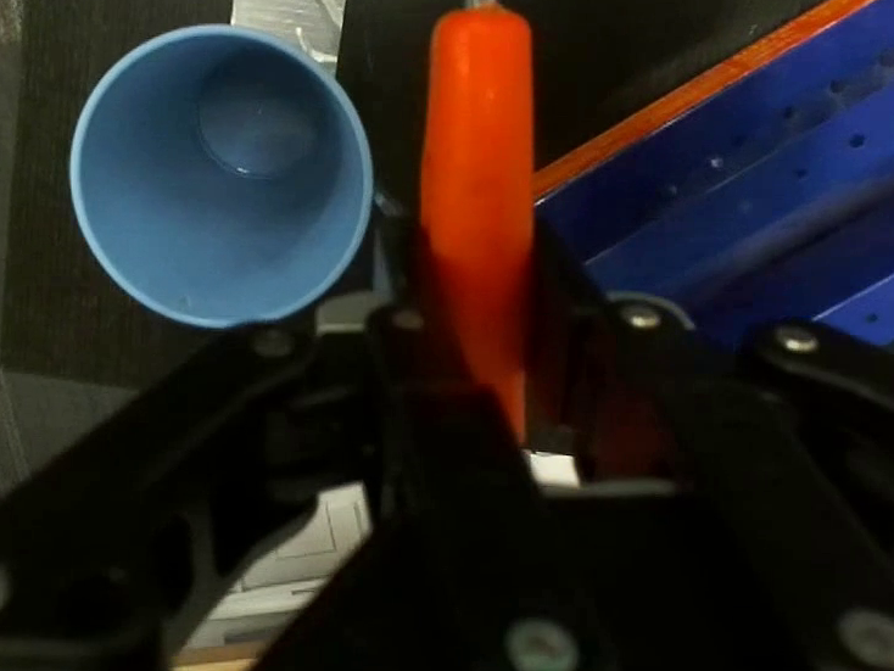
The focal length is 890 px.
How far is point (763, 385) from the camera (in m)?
0.117
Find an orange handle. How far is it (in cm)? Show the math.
Position in the image: (478, 157)
Edge pixels: (422, 222), (532, 222)
Size in the image = 532 − 422 = 110 px
Physical size ≈ 1.9 cm
Distance = focal length × physical size ÷ size in the image = 890 × 1.9 ÷ 110 = 15.4 cm
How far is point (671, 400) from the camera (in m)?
0.100
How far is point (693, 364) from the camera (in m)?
0.112
